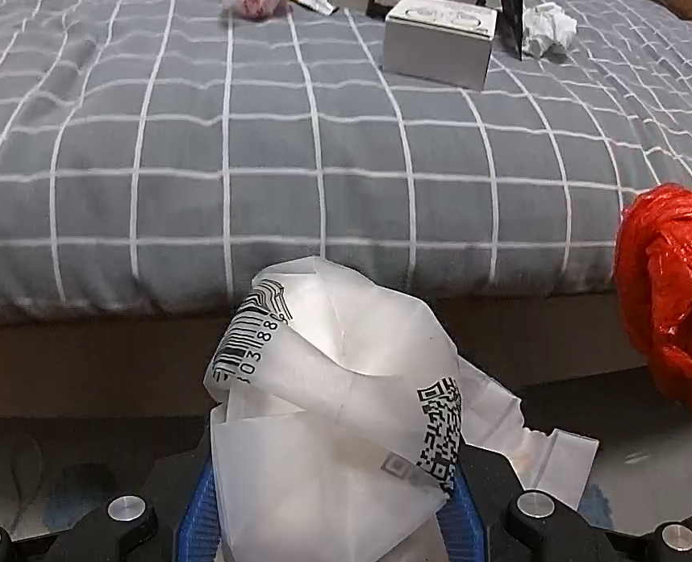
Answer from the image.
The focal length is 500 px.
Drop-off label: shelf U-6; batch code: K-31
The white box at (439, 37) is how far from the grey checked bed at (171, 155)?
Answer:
Roughly 7.0 in in a straight line.
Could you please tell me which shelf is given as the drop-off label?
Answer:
Shelf U-6
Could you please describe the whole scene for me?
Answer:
A crumpled, translucent white bag printed with a barcode and a QR code is at the gripper in the foreground. Behind it is a bed with a grey cover and white grid lines, with a small pale box and a crumpled white item on top. A shiny red plastic bag is at the right edge.
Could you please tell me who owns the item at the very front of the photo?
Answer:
The photo can't show that.
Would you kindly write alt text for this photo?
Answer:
A gripper with blue fingers holds a crumpled white plastic bag with printed codes in front of a grey checked bed.
